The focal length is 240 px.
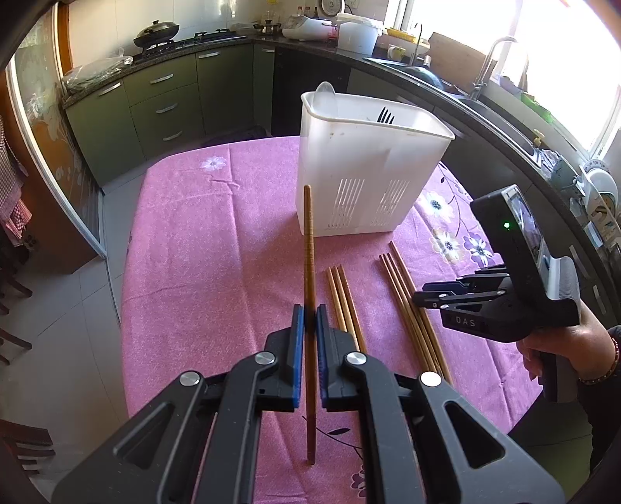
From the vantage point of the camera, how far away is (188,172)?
0.335 metres

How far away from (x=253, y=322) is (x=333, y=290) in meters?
0.090

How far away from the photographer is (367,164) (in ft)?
0.646

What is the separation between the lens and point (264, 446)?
160mm

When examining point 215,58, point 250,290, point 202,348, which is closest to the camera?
point 202,348

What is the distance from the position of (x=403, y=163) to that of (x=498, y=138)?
23.59 inches

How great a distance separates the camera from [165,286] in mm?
232

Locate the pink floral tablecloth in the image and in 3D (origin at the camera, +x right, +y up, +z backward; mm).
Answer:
(217,248), at (-106, 6, -266)

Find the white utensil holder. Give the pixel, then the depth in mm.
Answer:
(368, 171), 205 mm

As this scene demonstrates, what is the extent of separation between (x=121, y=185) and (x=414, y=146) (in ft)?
5.999

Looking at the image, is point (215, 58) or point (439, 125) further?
point (215, 58)

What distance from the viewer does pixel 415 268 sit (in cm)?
28.1

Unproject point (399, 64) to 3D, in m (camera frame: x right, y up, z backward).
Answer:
(0.444, 0.919, -0.825)

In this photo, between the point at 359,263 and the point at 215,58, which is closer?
the point at 359,263

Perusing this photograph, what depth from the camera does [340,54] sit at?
74.9cm

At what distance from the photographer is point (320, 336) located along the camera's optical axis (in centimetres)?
9.7

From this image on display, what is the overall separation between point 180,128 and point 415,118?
5.356ft

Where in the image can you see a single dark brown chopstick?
(308, 271)

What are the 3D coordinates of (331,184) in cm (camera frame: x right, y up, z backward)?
(2.2, 6.4, -21.3)

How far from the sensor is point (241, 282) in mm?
247
